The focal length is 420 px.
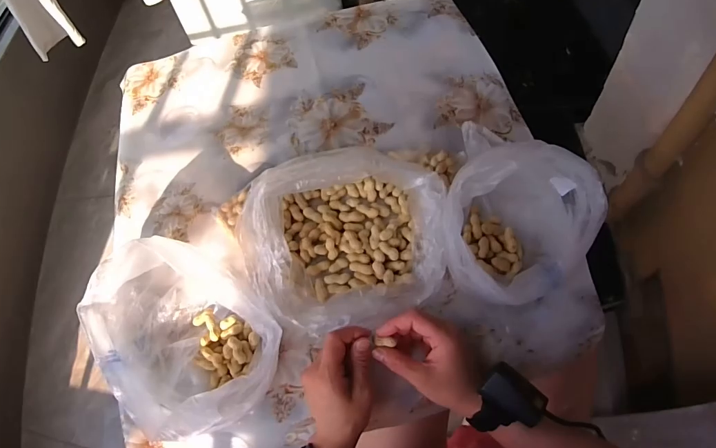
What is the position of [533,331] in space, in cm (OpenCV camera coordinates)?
(20.2, 12.5, 44.5)

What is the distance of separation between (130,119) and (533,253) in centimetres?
63.9

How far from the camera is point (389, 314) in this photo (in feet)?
1.438

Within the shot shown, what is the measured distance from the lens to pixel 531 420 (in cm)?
33.9

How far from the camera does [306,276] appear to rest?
46.7 centimetres

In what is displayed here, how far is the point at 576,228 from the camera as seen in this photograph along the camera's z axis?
1.524 ft

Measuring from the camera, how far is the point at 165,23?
152.7 centimetres

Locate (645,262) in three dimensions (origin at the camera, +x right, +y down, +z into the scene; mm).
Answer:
(598, 99, 724)

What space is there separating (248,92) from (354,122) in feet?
0.581

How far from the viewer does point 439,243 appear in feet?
1.415

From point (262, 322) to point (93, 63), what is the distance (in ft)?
5.121

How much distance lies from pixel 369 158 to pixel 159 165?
1.104 ft

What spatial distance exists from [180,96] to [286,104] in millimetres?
185

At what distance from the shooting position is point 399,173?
414 millimetres

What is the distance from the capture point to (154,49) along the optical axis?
1.458 metres

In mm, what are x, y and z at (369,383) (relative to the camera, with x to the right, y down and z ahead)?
(15, 160, 405)

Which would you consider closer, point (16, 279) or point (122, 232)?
point (122, 232)

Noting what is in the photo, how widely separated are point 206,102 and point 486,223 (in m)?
0.447

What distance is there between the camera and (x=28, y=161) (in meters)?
1.005
